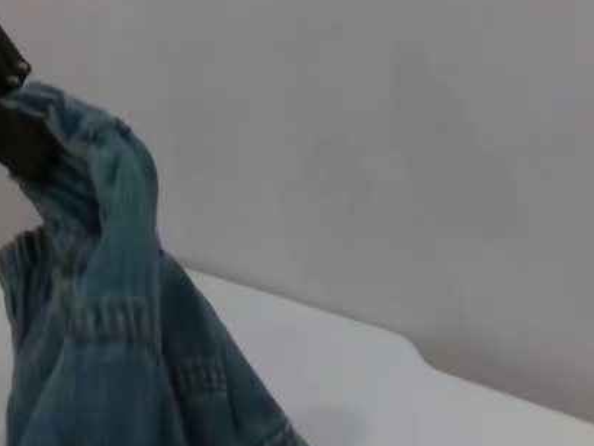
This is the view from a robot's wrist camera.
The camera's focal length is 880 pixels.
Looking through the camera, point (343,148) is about 20 inches away.
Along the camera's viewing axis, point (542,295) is 17 inches out.
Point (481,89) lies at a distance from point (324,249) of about 6 inches.
